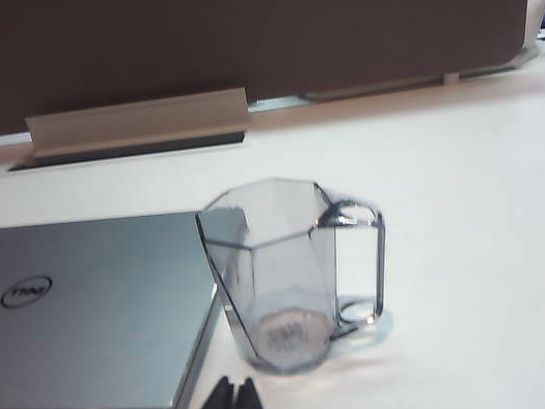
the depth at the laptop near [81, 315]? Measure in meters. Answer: It's roughly 0.349 meters from the lens.
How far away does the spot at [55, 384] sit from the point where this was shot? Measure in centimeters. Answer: Approximately 29.4 centimeters.
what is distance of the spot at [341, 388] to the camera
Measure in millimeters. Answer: Somewhere near 275 millimeters.
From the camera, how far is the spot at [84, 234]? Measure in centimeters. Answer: Somewhere near 45.8 centimeters.
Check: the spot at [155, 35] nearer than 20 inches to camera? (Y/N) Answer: N.
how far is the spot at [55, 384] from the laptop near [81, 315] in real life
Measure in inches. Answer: Just about 2.5 inches.
